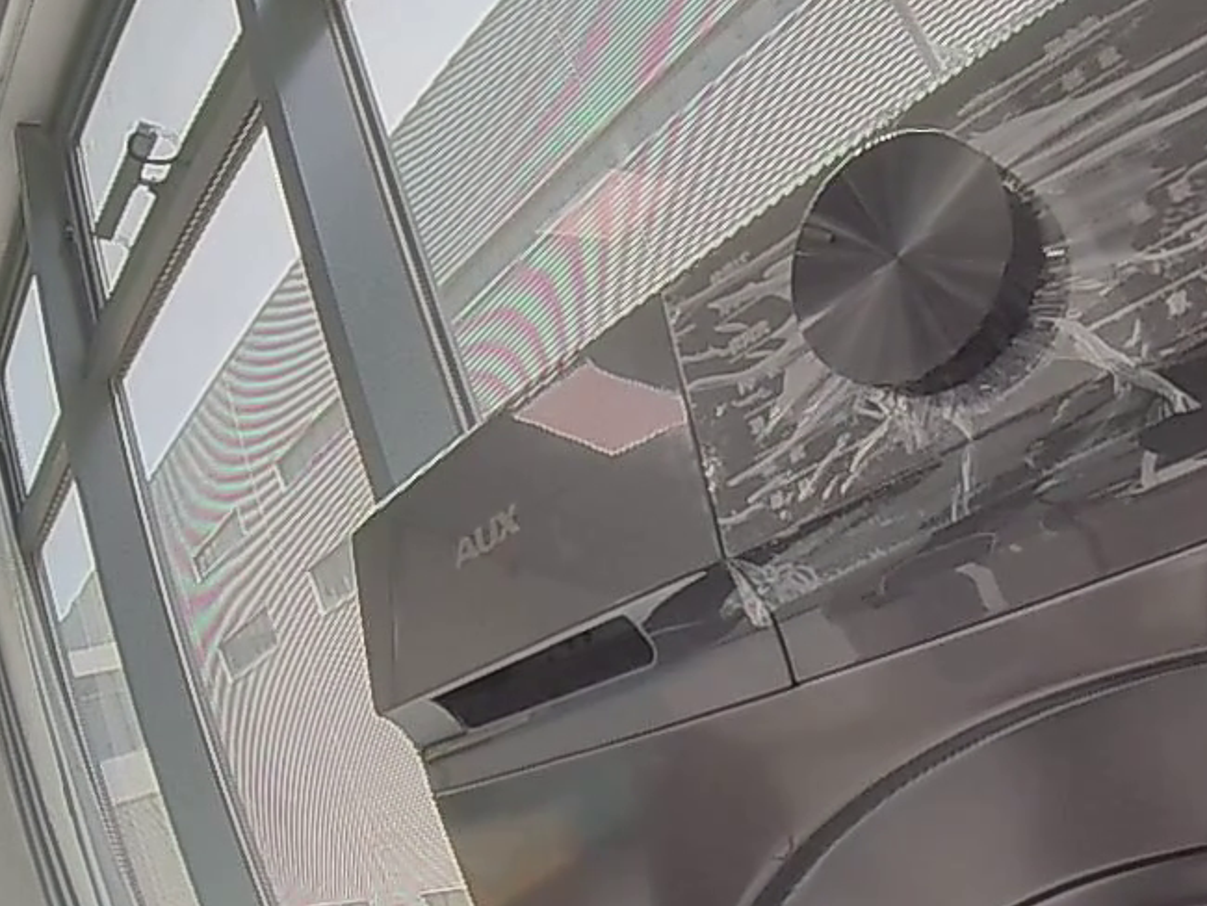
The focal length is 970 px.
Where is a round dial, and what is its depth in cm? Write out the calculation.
Position in the image: (921, 245)
Edge pixels: (866, 383), (969, 144)
Size in the image = √((969 - 866)² + (383 - 144)²) = 260 px
Real size ≈ 5.8 cm
Depth = focal length · real size / size in the image = 970 · 5.8 / 260 = 21.6 cm
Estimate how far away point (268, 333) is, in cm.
184.1
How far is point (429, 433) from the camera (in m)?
1.337
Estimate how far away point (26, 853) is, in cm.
301.4
